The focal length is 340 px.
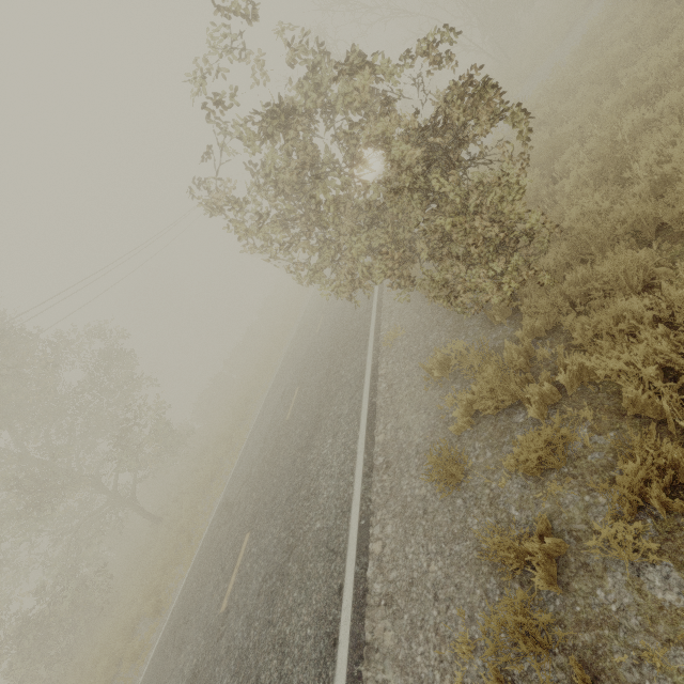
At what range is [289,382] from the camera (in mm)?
13406

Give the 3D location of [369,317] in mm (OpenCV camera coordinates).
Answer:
(867, -765, 10875)

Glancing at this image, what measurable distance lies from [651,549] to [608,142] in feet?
21.9

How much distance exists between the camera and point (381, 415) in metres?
6.98

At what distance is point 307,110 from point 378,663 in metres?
7.38

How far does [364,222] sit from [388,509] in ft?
19.2

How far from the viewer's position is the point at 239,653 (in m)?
5.43

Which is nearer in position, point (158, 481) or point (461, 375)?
point (461, 375)

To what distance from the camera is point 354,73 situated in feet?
15.4

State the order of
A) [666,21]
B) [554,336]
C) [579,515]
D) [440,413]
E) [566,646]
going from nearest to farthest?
[566,646]
[579,515]
[554,336]
[440,413]
[666,21]

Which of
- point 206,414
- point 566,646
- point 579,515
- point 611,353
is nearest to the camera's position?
point 566,646

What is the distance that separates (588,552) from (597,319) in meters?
2.68

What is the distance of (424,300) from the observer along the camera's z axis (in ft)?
28.9

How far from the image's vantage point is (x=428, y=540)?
4.32 metres

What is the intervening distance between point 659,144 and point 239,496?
11771 mm

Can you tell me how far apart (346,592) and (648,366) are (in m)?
4.51

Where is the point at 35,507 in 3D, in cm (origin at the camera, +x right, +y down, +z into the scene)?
(-1014, 547, 1133)

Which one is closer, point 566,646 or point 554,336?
point 566,646

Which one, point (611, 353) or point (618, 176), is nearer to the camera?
point (611, 353)

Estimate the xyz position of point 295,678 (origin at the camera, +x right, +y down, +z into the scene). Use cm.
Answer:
(-59, 427, 435)

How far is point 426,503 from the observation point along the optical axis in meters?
4.69

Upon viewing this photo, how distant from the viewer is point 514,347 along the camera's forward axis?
4789 mm

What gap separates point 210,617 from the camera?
22.6ft
